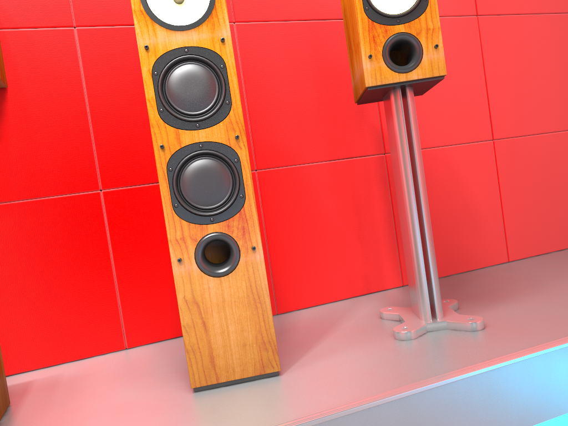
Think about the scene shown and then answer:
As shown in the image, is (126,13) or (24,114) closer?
(24,114)

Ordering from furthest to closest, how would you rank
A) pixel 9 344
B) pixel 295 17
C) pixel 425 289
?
pixel 295 17 > pixel 9 344 > pixel 425 289

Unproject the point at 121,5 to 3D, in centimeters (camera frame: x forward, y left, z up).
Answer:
(153, 51, 65)

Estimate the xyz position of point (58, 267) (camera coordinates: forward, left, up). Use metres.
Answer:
(1.47, 0.67, -0.16)

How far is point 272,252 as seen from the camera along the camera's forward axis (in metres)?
1.68

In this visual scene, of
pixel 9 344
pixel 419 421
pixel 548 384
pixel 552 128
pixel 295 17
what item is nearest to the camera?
pixel 419 421

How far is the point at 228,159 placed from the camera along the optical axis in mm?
1091

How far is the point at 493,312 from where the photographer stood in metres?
1.37

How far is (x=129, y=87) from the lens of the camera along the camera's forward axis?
5.05 feet

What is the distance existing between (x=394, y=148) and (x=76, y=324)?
107 cm

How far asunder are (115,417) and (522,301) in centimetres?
113

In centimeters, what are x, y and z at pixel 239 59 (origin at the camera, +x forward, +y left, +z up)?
(166, 15, 52)

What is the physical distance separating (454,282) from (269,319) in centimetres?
94

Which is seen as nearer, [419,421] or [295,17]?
[419,421]

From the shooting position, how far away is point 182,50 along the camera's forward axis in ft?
3.52

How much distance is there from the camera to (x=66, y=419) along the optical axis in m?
1.05

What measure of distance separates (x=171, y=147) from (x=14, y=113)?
2.20 feet

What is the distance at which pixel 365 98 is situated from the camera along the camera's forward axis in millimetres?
1352

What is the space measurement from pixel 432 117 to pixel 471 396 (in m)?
1.18

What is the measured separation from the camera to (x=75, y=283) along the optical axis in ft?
4.87

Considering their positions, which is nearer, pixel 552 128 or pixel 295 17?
pixel 295 17

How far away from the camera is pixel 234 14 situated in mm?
1649

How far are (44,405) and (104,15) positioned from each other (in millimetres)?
1122
